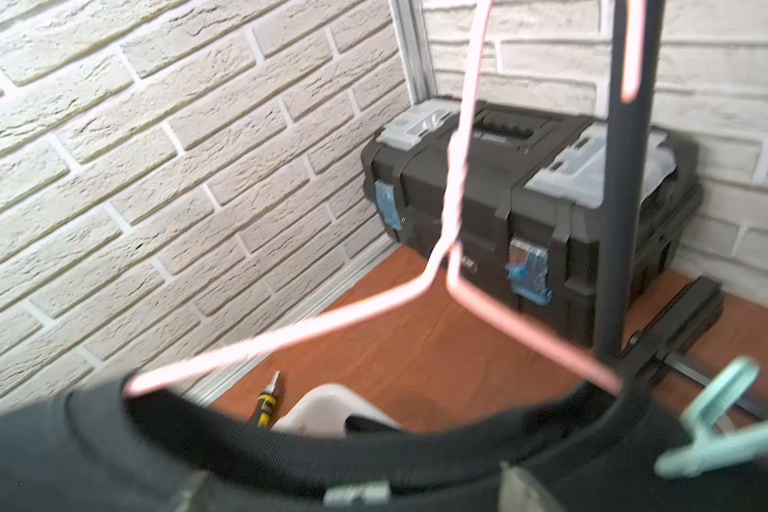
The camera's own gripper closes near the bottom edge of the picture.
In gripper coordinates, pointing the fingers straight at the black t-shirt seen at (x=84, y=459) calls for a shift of 99 mm to the left and 34 mm down.
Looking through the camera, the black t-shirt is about 143 mm away.
